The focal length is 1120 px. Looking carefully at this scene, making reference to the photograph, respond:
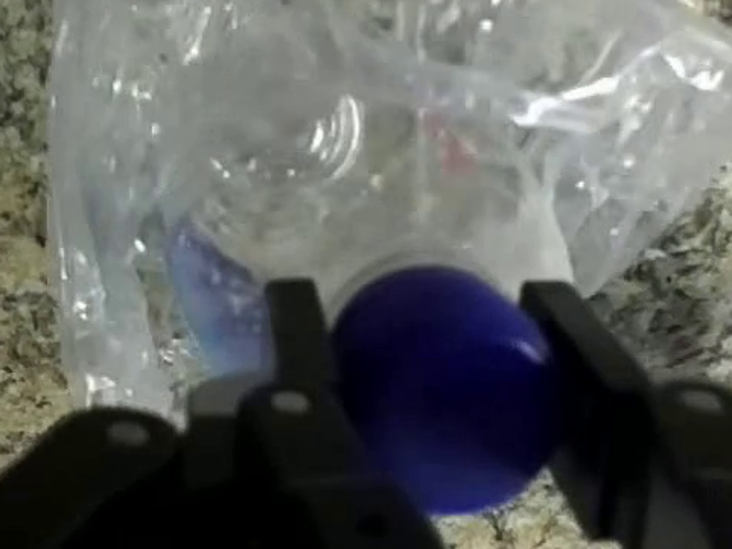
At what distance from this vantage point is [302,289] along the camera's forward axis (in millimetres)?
162

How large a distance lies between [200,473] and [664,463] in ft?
0.161

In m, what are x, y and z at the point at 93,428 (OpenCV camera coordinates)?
(-0.029, 0.017, 0.118)

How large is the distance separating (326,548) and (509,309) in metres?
0.069

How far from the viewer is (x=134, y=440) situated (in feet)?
0.382

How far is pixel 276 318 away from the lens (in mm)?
154

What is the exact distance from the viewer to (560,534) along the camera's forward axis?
1.604ft

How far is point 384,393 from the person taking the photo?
0.152 m

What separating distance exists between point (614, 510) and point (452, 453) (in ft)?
0.072

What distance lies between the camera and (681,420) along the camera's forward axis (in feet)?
0.428

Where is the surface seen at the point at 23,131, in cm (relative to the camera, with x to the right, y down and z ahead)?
(-12.8, -5.3, 40.3)

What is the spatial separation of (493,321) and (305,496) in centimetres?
5.7

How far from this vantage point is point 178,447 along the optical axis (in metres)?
0.120

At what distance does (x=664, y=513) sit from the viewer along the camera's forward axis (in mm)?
117

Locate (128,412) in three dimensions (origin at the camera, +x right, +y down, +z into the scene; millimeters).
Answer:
(-26, 15, 120)

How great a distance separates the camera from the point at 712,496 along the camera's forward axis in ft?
0.356
